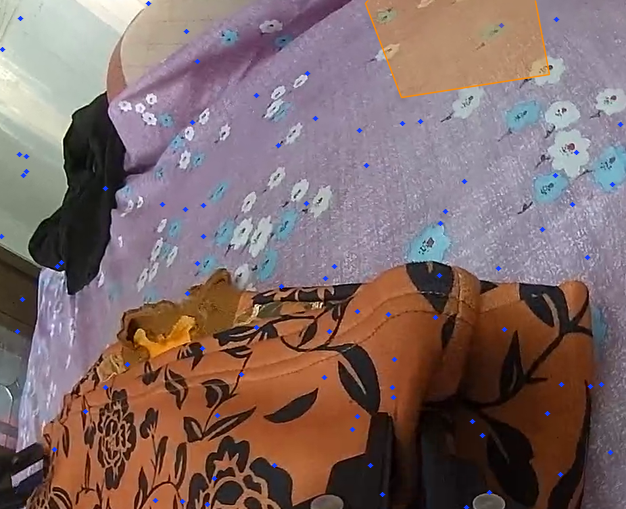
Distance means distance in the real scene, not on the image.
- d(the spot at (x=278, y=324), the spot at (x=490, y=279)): 94mm
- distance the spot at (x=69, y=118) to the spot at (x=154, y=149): 560mm
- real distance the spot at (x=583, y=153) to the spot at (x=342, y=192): 136mm
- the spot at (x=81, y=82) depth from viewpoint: 835mm
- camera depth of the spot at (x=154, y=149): 586mm
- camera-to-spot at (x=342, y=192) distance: 243mm
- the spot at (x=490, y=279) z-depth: 148mm
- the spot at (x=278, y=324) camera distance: 186mm
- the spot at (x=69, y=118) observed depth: 914mm
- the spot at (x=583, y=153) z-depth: 144mm
